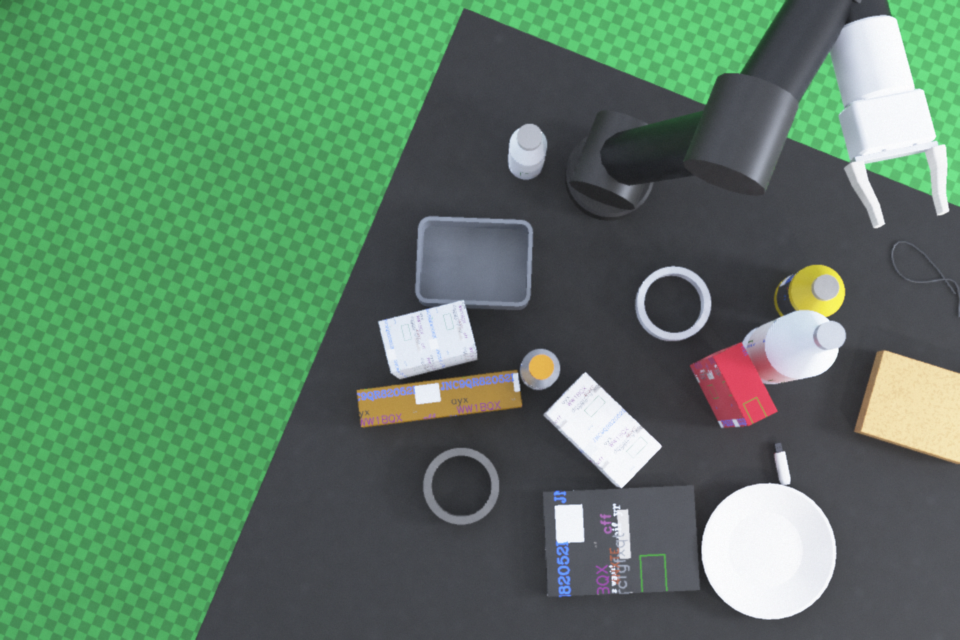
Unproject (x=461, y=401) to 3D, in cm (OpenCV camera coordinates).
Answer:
(-2.3, 10.1, 164.6)

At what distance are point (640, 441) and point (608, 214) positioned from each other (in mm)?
290

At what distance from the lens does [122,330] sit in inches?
97.19

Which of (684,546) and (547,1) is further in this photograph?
(547,1)

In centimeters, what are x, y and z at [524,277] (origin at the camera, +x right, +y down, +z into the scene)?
(5.7, -5.4, 169.7)

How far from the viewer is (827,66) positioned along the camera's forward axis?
250.9 centimetres

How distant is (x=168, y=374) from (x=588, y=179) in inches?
46.11

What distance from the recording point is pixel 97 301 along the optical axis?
247.4 cm

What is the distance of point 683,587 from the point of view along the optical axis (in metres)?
1.644

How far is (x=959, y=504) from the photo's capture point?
167.1 cm

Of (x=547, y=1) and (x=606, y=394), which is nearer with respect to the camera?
(x=606, y=394)

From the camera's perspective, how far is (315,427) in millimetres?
1684

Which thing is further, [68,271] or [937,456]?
[68,271]

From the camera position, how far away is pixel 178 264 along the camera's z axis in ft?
8.135

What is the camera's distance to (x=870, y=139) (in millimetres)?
1339

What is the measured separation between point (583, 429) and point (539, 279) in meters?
0.211

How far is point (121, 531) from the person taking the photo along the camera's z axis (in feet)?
7.986

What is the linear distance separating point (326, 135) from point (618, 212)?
97.4 cm

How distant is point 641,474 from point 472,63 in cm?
57.4

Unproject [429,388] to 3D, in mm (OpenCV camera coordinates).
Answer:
(-63, 85, 1648)

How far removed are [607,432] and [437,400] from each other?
0.702 feet
